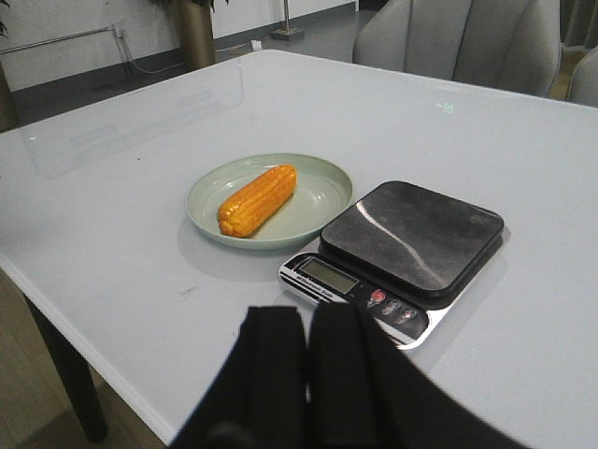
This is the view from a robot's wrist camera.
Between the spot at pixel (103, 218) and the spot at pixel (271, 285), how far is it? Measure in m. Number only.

0.253

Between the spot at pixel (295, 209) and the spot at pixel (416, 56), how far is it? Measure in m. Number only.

0.834

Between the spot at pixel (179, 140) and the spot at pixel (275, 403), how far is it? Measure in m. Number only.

0.712

